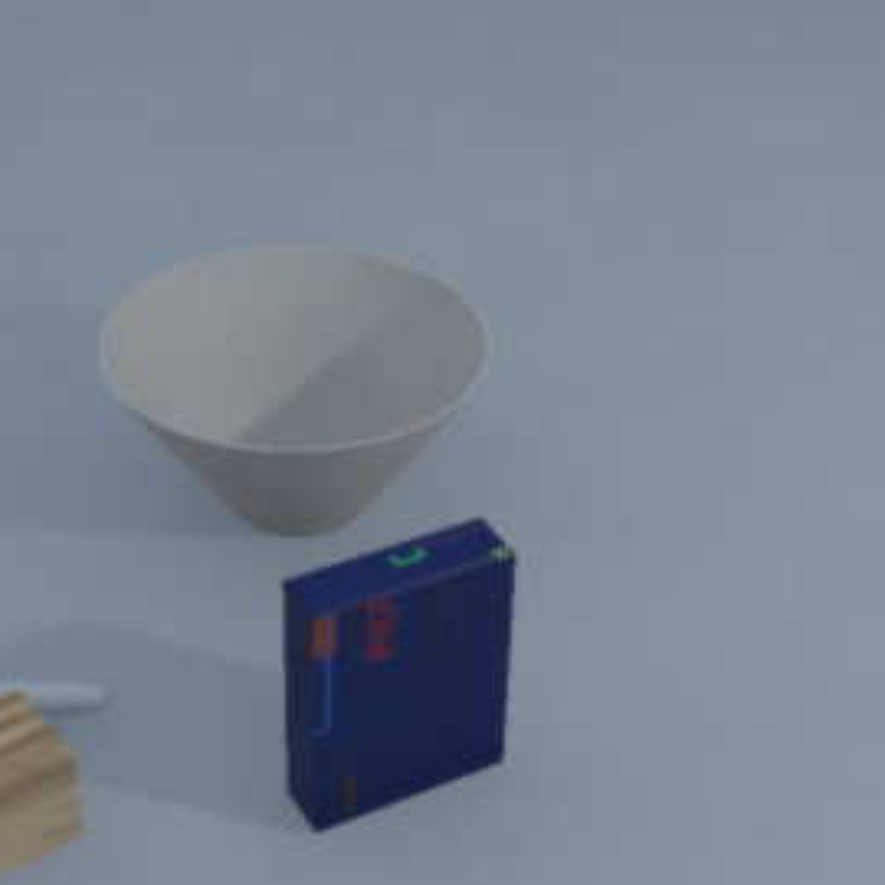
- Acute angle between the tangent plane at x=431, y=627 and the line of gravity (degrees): 0
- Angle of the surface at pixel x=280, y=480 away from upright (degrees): 32
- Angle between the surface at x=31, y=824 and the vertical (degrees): 0
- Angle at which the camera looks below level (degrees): 34
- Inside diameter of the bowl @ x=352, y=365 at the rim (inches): 3.7
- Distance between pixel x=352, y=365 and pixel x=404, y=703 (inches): 5.4
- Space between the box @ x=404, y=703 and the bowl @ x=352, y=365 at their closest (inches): 1.9
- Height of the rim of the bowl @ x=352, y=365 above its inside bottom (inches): 1.7
